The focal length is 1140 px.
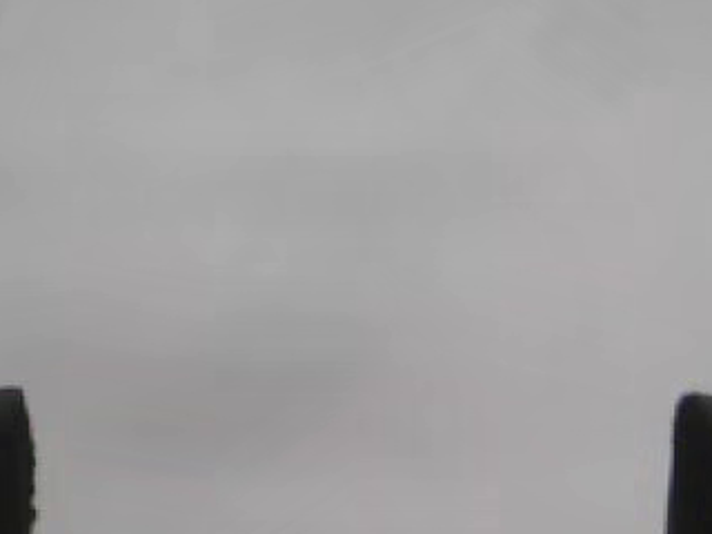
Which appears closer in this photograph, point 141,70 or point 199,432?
point 199,432

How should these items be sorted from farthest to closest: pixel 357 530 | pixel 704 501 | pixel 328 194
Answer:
pixel 328 194
pixel 357 530
pixel 704 501

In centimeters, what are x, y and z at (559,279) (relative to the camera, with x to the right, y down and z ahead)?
(6.6, 0.4, 36.9)

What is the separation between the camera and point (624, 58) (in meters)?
0.411

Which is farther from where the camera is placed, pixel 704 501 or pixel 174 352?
pixel 174 352

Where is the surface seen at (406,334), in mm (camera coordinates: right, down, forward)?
(16, 21, 360)

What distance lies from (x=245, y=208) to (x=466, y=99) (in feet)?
0.291

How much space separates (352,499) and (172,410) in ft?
0.199

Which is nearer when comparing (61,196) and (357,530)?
(357,530)

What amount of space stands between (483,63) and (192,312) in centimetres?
14.0

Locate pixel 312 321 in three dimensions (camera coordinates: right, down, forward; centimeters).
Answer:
(-1.4, 1.7, 36.2)

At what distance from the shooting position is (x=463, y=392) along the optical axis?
1.151 ft

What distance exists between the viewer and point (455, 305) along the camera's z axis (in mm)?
364

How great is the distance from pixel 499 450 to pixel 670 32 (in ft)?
0.573

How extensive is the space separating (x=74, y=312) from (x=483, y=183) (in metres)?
0.141

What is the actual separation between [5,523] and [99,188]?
28.4 centimetres

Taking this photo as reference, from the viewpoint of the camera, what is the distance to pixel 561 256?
0.373m

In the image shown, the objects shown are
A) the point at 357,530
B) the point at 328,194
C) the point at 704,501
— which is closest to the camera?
the point at 704,501

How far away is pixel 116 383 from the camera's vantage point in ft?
1.159

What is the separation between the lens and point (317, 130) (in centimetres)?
39.7

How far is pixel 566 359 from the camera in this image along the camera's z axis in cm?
35.6

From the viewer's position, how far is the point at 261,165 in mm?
390

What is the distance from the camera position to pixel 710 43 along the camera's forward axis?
0.413 metres
